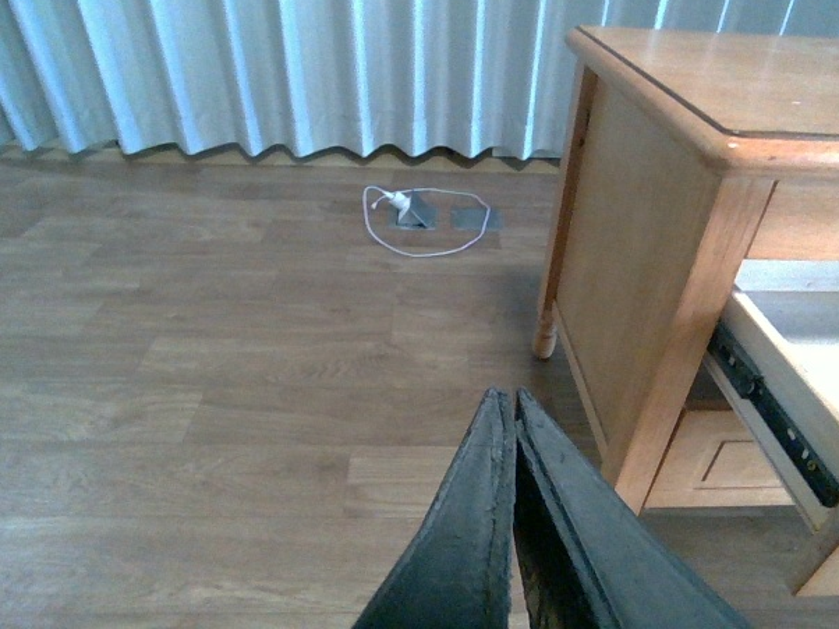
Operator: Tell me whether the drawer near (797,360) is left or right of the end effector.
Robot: right
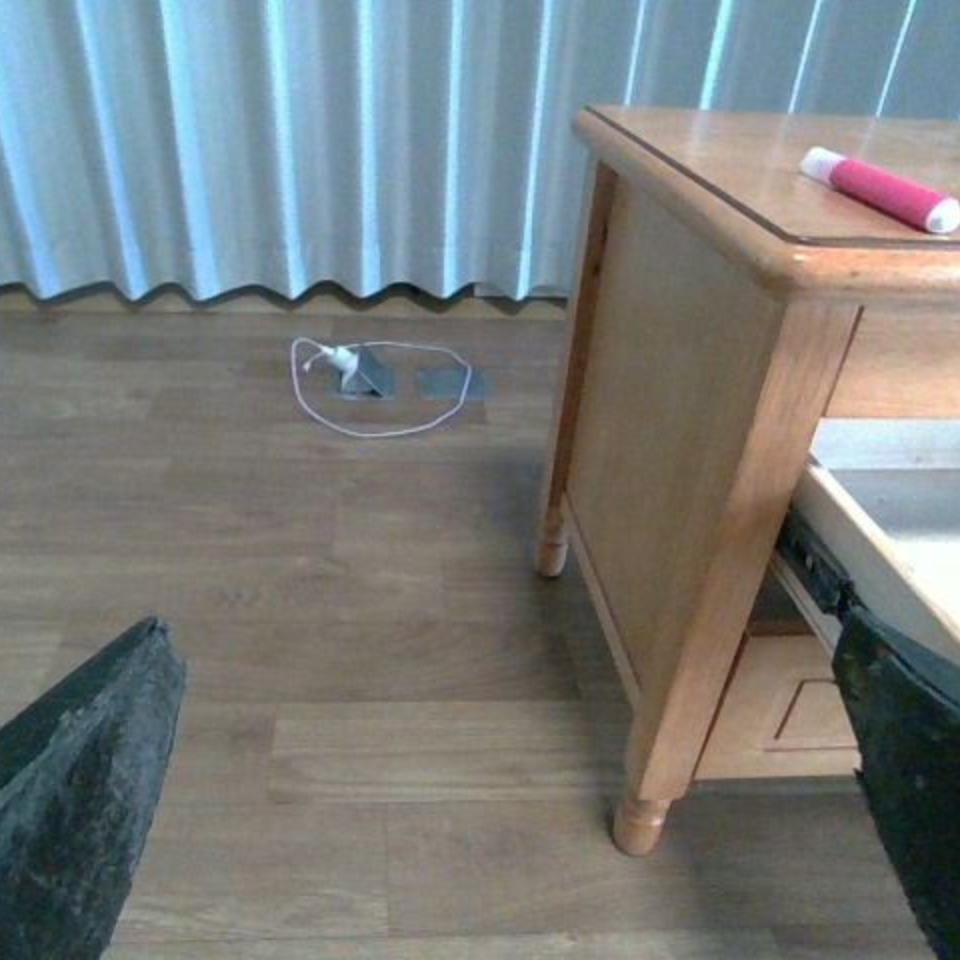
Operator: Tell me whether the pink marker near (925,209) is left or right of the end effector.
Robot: right
